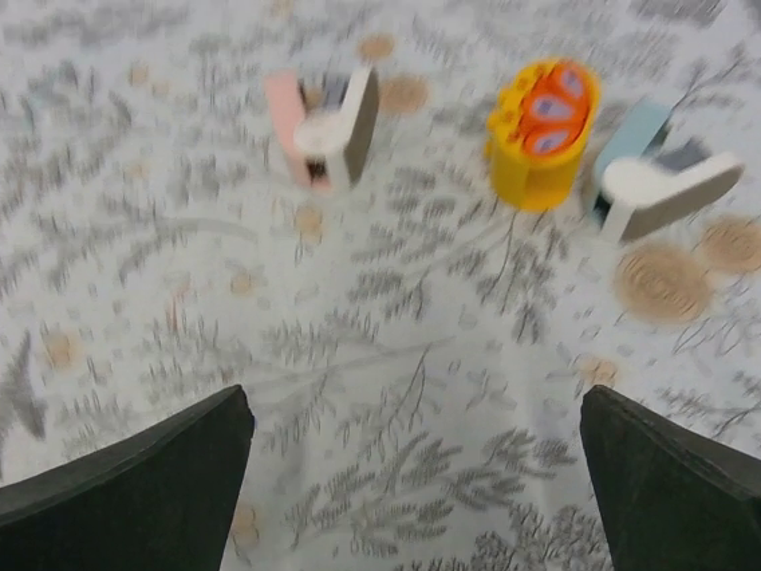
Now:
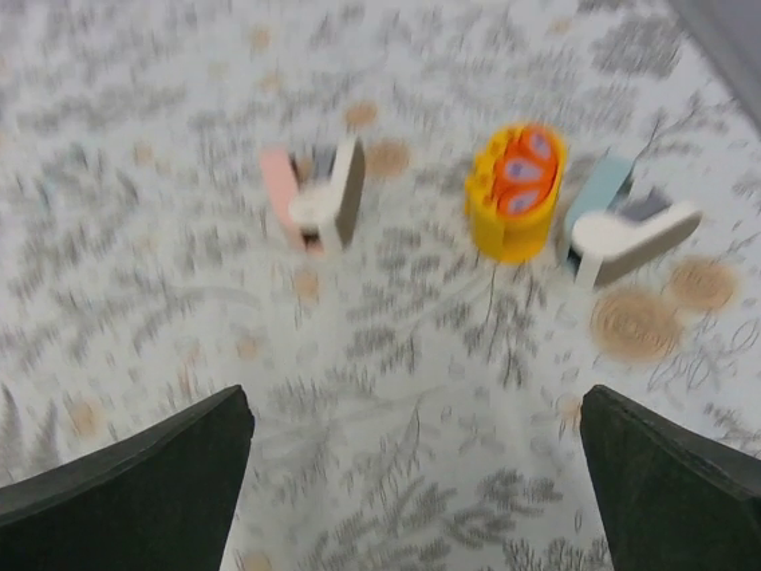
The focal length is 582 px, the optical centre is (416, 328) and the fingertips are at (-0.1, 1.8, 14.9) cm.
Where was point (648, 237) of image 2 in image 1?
[685, 188]
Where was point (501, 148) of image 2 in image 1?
[529, 84]
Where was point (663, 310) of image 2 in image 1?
[694, 270]
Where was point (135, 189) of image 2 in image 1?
[129, 112]
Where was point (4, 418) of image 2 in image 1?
out of view
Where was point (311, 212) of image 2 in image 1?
[318, 141]
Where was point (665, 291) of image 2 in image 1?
[696, 250]
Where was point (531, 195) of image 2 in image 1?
[560, 135]
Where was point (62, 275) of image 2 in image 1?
[44, 198]
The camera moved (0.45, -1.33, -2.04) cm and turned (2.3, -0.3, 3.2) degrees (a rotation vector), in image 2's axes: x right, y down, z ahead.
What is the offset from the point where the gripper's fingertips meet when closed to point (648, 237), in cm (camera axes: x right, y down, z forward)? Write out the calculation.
In image 1: (685, 188)
Lens distortion: small
Without the rotation = (685, 188) rotated by (-2.3, 0.3, -3.2) degrees = (679, 197)
Disparity in y = 197 − 237 = -40 px
Pixels from centre = 197 − 328 = -131 px
Depth = (focal length × move down − pixels from centre × move ahead) / disparity = (582 × (-1.33) − (-131) × (-2.04)) / (-40) = (-774.06 − 267.24) / (-40) = -1041.3 / (-40) = 26.0 cm
Right of the camera = (x − centre x) × depth / focal length = (648 − 416) × 26.0 / 582 = 10.4 cm
Down from the camera = (y − centre y) × depth / focal length = (237 − 328) × 26.0 / 582 = -4.1 cm
Offset = (right, down, depth) − fingertips = (10.4, -4.1, 26.0) − (-0.1, 1.8, 14.9) = (10.5, -5.9, 11.1) cm
If I closed now, would that point be between the fingertips? no
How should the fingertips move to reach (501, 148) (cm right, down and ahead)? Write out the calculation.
In image 1: (529, 84)
Lens distortion: small
Without the rotation = (529, 84) rotated by (-2.3, 0.3, -3.2) degrees = (517, 105)
Disparity in y = 105 − 148 = -43 px
Pixels from centre = 105 − 328 = -223 px
Depth = (focal length × move down − pixels from centre × move ahead) / disparity = (582 × (-1.33) − (-223) × (-2.04)) / (-43) = (-774.06 − 454.92) / (-43) = -1228.98 / (-43) = 28.6 cm
Right of the camera = (x − centre x) × depth / focal length = (501 − 416) × 28.6 / 582 = 4.2 cm
Down from the camera = (y − centre y) × depth / focal length = (148 − 328) × 28.6 / 582 = -8.8 cm
Offset = (right, down, depth) − fingertips = (4.2, -8.8, 28.6) − (-0.1, 1.8, 14.9) = (4.3, -10.6, 13.7) cm
If I closed now, would that point be between the fingertips? no
